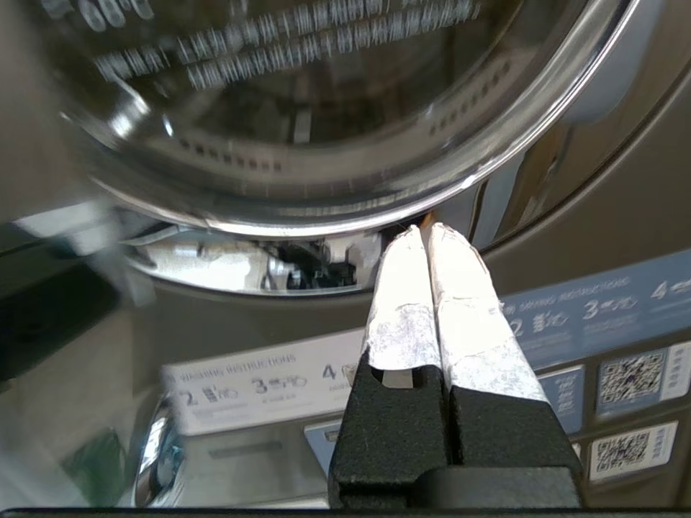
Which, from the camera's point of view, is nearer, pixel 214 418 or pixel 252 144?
pixel 252 144

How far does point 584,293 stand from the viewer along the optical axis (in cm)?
37.6

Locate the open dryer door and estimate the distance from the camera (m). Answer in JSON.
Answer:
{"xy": [328, 144], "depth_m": 0.322}

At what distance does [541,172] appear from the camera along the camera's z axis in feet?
1.05

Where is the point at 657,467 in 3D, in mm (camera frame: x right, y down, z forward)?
(379, 255, 532)

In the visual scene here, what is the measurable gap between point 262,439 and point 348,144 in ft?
1.00

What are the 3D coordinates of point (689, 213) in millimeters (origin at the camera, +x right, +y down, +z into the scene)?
(272, -36, 344)

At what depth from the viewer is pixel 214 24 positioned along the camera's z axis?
10.88 inches

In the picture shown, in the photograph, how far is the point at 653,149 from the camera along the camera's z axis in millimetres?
317

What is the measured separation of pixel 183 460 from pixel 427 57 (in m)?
0.44

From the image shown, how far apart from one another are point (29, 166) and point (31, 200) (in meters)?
0.02

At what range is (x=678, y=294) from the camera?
383mm

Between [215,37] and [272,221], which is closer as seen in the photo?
[215,37]

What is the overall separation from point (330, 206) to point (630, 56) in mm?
219

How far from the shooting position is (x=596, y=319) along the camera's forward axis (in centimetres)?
39.1

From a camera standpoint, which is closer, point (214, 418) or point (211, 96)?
point (211, 96)

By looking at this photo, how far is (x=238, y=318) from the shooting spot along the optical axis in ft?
1.26

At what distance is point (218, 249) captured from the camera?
34.9cm
